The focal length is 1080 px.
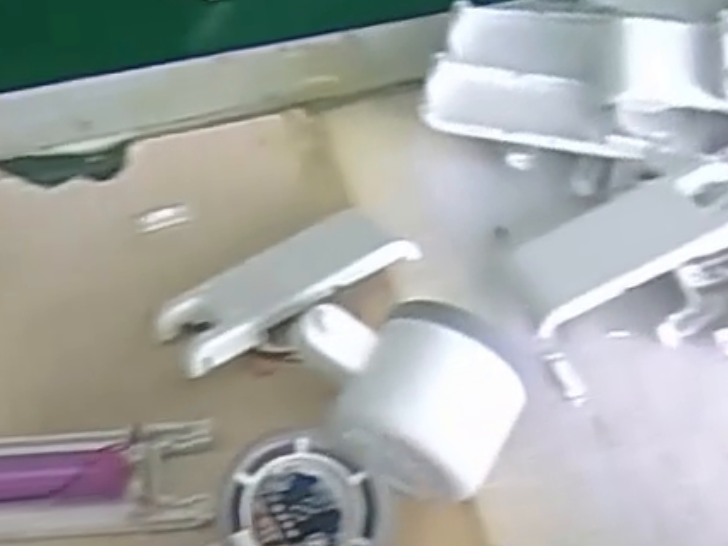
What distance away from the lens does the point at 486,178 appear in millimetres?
483

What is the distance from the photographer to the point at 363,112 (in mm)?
498

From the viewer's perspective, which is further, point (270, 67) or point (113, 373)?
point (270, 67)

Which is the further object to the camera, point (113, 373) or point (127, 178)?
point (127, 178)

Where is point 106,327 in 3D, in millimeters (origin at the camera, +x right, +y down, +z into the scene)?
(-106, 22, 439)

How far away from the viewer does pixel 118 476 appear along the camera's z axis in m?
0.387

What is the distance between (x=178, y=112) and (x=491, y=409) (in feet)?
0.704

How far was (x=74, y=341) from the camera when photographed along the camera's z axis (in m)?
0.434

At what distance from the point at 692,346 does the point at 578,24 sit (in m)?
0.157

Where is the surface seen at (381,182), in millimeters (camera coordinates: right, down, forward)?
(7, -40, 481)

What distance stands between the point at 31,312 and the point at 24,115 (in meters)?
0.104

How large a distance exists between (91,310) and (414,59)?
0.189m

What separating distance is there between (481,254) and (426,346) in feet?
0.292

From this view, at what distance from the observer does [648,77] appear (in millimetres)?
484

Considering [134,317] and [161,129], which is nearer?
[134,317]

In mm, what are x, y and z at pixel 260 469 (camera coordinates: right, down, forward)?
(-35, 66, 359)

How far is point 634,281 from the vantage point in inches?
17.56

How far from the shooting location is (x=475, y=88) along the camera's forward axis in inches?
19.28

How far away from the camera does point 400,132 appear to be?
491 mm

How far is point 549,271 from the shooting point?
455 millimetres

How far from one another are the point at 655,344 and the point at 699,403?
2.8cm
